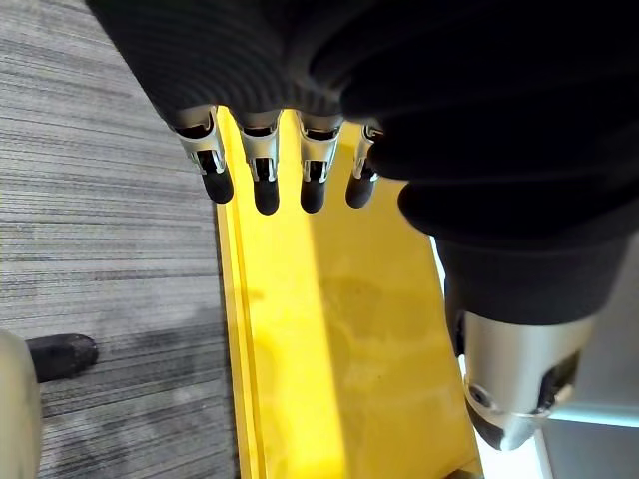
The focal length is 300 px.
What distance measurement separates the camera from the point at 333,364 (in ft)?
1.410

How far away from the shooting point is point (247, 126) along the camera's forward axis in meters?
0.110

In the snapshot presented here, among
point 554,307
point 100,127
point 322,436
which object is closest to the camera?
point 554,307

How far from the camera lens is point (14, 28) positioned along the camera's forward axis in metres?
0.528

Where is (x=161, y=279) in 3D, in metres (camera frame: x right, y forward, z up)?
(-0.301, 0.552, -0.056)

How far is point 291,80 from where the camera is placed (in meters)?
0.071

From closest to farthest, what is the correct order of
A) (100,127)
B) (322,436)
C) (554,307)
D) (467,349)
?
(554,307) < (467,349) < (322,436) < (100,127)

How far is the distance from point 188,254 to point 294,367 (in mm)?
325

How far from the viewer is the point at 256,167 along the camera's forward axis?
0.513 feet

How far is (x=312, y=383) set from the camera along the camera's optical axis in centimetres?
40.8

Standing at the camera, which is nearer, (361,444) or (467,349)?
(467,349)

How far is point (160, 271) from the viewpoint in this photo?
0.554 metres

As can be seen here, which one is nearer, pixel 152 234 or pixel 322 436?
pixel 322 436

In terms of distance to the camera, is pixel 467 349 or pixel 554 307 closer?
pixel 554 307

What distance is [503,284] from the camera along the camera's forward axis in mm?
76

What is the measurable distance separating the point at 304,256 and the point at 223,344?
0.882 feet

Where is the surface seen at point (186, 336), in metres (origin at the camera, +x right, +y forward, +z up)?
(-0.255, 0.550, -0.159)

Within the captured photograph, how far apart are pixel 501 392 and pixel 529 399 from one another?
0.48 inches

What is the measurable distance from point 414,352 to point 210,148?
1.591 feet

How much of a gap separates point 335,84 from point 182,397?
602mm

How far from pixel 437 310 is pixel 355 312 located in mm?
190

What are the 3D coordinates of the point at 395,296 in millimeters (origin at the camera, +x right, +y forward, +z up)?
(121, 522, -83)

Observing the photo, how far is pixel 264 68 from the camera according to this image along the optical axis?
0.223 ft
